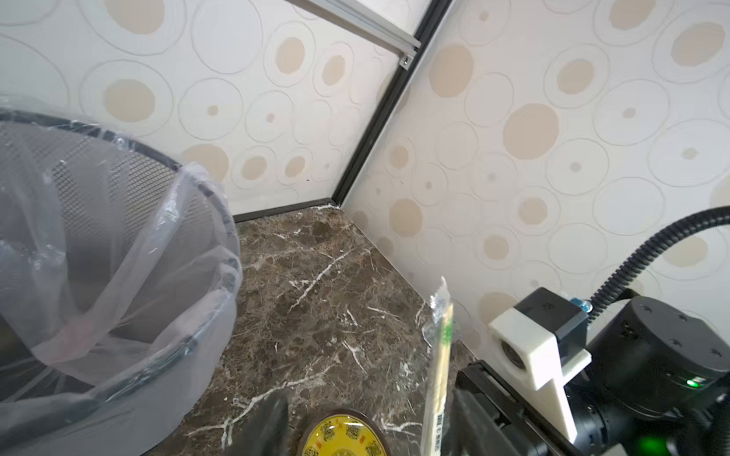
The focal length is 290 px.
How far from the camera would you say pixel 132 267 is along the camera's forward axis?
0.275 metres

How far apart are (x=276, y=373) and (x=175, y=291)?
0.240 m

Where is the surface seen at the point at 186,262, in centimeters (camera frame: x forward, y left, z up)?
(26.5, 16.0, -2.9)

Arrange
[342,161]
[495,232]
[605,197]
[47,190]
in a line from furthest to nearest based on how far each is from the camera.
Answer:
[342,161] > [495,232] > [605,197] > [47,190]

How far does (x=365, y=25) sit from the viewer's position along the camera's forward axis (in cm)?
54.9

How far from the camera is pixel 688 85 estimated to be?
48.5 cm

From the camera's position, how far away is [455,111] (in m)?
0.708

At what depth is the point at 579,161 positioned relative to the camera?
587mm

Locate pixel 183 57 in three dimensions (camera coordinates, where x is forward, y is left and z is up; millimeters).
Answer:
(411, 246, 216)

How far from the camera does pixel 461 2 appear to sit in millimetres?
661

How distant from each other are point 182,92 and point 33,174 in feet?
0.802

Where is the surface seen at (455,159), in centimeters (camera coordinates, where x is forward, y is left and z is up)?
(72.8, -22.5, 15.8)

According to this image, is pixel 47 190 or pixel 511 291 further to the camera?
pixel 511 291

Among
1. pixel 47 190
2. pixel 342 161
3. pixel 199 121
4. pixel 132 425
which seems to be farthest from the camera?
pixel 342 161

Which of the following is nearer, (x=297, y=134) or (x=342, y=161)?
(x=297, y=134)

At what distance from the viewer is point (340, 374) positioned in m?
0.504

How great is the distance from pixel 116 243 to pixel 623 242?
0.802 metres

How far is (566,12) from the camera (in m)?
0.561

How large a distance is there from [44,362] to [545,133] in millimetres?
789

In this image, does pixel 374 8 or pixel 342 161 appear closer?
pixel 374 8

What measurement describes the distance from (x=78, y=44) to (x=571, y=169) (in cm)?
78.3

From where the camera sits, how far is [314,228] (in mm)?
751

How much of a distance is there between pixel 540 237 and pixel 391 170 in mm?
406
